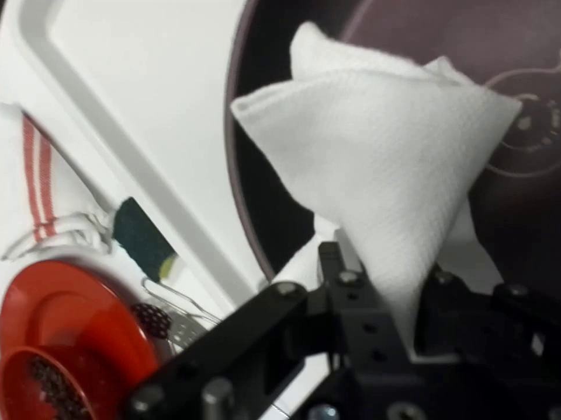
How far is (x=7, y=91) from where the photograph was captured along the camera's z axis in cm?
43.8

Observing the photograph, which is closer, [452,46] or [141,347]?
[452,46]

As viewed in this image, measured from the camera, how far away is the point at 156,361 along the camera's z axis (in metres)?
0.384

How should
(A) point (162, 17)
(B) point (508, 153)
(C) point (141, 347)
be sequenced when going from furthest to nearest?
(C) point (141, 347)
(A) point (162, 17)
(B) point (508, 153)

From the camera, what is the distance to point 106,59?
0.366 meters

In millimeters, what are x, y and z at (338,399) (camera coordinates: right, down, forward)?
(12, 38, 86)

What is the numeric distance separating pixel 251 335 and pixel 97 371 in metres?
0.373

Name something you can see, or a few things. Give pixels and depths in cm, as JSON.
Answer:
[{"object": "towel", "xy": [382, 134], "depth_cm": 12.4}, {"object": "white tray", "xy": [148, 181], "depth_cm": 34.2}]

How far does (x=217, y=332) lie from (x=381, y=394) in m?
0.043

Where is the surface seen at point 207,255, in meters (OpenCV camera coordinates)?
(-0.056, 0.035, 0.326)

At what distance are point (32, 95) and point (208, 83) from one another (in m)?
0.209

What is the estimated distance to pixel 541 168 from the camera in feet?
0.735

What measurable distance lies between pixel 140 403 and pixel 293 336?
0.159 ft

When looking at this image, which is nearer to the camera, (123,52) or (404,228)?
(404,228)

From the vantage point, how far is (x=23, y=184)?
395 millimetres

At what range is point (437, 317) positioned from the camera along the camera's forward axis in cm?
11.2

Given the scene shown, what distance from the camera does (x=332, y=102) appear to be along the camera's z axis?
130 millimetres

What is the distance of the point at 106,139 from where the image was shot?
13.70 inches
